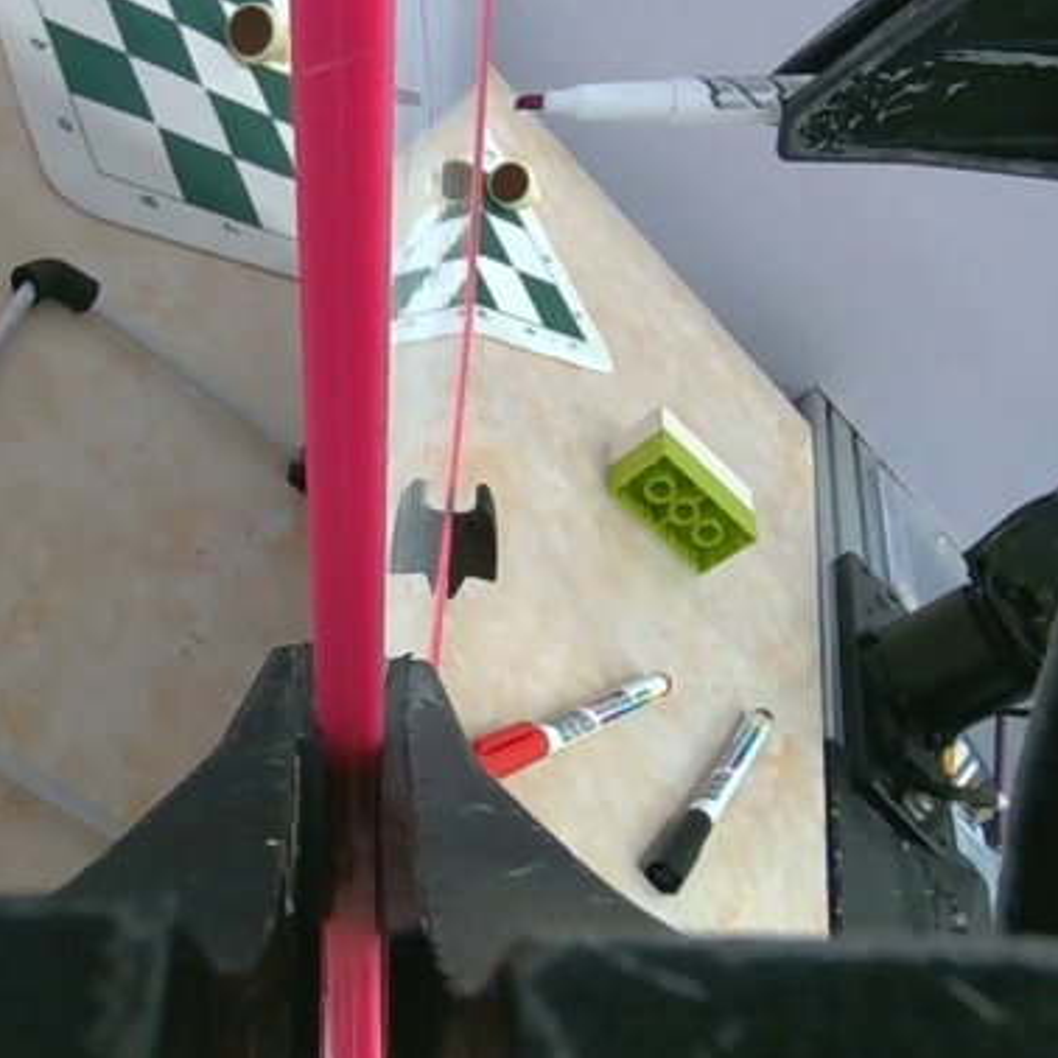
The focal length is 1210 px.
Rotating the image by a half turn, which half holds the board located at [160, 118], right or left?
(A) right
(B) left
Answer: A
Would the board located at [160, 118] be on the right or left hand side of a person facing the camera head-on?
(A) right
(B) left
Answer: A
